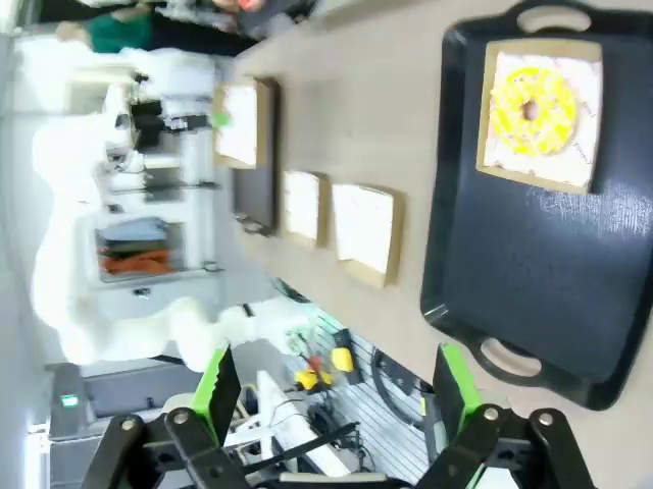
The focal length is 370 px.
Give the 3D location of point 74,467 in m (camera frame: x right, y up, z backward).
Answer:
(-2.335, -1.954, -2.378)

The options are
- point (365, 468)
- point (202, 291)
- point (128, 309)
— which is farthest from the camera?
point (202, 291)

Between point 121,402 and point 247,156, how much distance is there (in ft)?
14.845

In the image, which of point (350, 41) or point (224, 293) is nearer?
point (350, 41)

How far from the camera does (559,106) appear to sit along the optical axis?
10.90 inches

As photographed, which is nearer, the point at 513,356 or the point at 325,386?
the point at 513,356

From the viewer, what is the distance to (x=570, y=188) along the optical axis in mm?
289

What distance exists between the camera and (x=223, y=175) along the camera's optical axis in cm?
373.0

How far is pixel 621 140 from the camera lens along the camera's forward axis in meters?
0.256

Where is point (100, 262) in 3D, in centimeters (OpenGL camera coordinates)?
(-252.2, -10.5, -350.9)

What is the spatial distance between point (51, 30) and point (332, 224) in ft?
13.513

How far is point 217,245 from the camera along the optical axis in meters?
4.159

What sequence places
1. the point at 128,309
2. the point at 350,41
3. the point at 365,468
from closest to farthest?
the point at 350,41 < the point at 365,468 < the point at 128,309

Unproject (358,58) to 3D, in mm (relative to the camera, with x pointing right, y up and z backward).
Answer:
(44, 319, -550)

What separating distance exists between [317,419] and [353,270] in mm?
643

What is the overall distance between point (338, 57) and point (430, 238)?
14.66 inches

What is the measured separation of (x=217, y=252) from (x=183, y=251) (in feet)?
1.368

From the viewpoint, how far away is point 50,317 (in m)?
0.611

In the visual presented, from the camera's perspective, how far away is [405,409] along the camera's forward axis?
0.778 metres

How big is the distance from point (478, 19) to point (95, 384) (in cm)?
477.7

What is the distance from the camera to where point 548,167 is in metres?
0.306

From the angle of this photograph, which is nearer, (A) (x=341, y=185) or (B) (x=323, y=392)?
(A) (x=341, y=185)

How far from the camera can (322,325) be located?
1.027m
